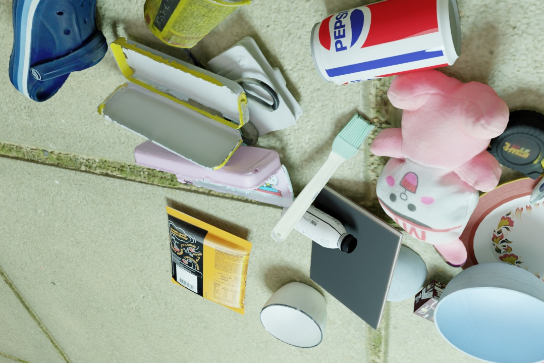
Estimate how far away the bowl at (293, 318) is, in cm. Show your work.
Opposite edges: (260, 314), (326, 314)
True span across the line of sight ~ 11.5 cm
Span in pixels = 326 - 260 = 66 px
Focal length ~ 460 px
Distance from the camera = focal length * true span / span in pixels = 460 * 11.5 / 66 = 80.2 cm
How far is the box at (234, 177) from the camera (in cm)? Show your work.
Opposite edges: (134, 149), (291, 184)
True span across the line of sight ~ 21.9 cm
Span in pixels = sqrt((291 - 134)**2 + (184 - 149)**2) = 161 px
Distance from the camera = focal length * true span / span in pixels = 460 * 21.9 / 161 = 62.6 cm
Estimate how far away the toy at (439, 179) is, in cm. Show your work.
Opposite edges: (493, 89), (443, 259)
True span across the line of sight ~ 19.5 cm
Span in pixels = sqrt((493 - 443)**2 + (259 - 89)**2) = 177 px
Distance from the camera = focal length * true span / span in pixels = 460 * 19.5 / 177 = 50.7 cm
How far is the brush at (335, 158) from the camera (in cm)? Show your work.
Opposite edges: (365, 120), (273, 239)
True span across the line of sight ~ 19.4 cm
Span in pixels = sqrt((365 - 273)**2 + (239 - 120)**2) = 150 px
Distance from the camera = focal length * true span / span in pixels = 460 * 19.4 / 150 = 59.5 cm
